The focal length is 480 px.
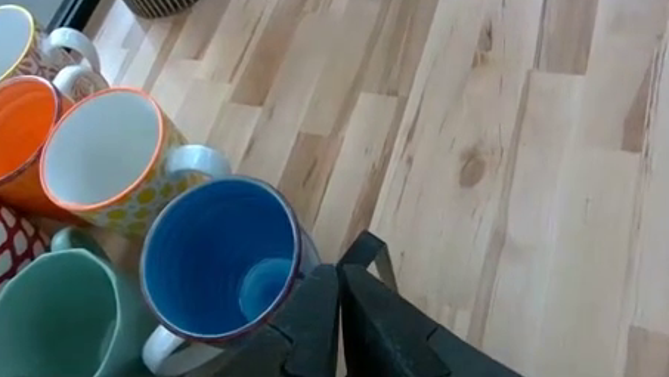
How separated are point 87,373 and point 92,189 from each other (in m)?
0.13

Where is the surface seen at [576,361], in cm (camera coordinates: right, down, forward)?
(15.5, 11.1, 31.3)

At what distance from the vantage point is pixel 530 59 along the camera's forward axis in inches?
16.31

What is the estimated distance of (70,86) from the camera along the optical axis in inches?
13.05

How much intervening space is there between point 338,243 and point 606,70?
25.2 cm

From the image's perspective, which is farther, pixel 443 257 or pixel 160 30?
pixel 160 30

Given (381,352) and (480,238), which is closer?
(381,352)

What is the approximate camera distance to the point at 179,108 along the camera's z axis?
47.8 centimetres

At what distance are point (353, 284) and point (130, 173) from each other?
0.733ft

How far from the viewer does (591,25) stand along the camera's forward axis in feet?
1.36

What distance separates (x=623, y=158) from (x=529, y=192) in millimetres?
70

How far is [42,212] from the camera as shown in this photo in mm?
321

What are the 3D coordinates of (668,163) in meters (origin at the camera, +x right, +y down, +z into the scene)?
(0.236, -0.017, 0.355)

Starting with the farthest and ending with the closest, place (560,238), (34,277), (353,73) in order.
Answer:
(353,73) > (560,238) > (34,277)

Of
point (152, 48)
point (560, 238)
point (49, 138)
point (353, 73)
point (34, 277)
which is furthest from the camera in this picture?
point (152, 48)

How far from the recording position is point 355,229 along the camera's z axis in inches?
15.09

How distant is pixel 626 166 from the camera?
0.36 meters

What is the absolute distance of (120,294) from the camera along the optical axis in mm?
243

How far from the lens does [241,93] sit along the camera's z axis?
46.7 centimetres

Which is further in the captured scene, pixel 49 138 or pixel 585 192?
pixel 585 192

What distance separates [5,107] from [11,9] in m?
0.09

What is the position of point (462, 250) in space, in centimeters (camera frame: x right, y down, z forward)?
(9.4, 4.6, 35.9)

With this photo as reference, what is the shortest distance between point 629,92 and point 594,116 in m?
0.03
